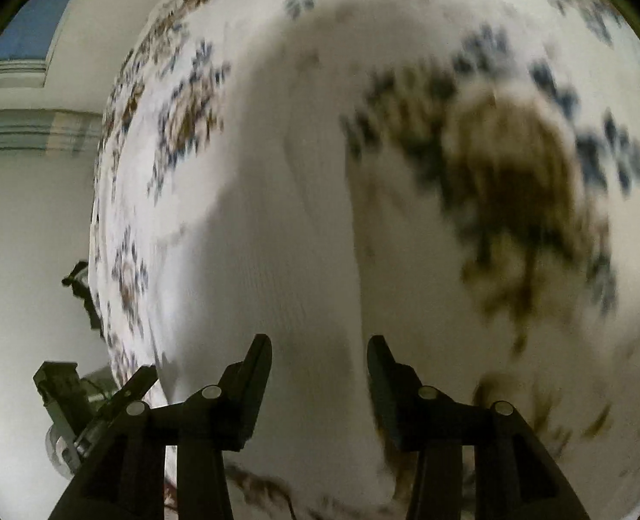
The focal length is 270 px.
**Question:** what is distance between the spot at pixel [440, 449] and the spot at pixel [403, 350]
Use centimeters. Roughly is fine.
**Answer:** 9 centimeters

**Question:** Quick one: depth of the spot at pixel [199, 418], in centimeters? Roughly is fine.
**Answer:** 6 centimeters

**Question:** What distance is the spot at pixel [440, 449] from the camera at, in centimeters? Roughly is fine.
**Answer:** 5 centimeters

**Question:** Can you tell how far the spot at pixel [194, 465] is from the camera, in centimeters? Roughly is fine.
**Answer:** 4 centimeters

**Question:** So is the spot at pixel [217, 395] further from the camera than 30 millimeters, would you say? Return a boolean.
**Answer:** true

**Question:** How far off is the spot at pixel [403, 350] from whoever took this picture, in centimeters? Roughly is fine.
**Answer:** 14 centimeters

